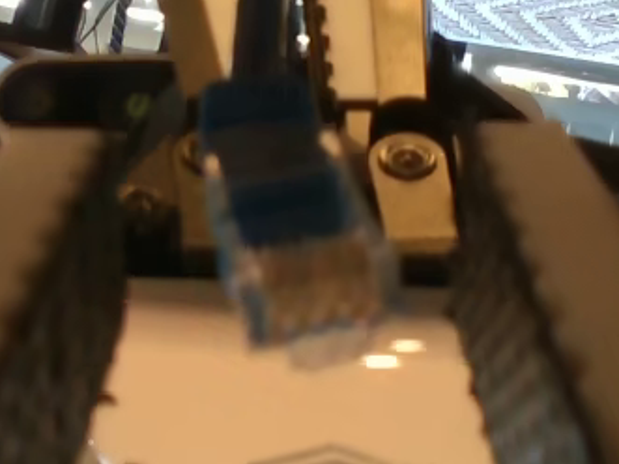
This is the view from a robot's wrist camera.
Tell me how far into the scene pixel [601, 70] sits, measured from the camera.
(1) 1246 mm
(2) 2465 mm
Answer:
2
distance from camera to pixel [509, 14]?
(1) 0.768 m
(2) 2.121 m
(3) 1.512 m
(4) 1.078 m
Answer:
2
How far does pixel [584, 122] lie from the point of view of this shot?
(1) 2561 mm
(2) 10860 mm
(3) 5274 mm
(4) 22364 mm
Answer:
1
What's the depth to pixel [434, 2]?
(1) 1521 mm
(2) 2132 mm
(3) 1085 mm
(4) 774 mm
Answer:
2
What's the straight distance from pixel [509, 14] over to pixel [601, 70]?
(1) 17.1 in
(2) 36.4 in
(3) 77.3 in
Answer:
1
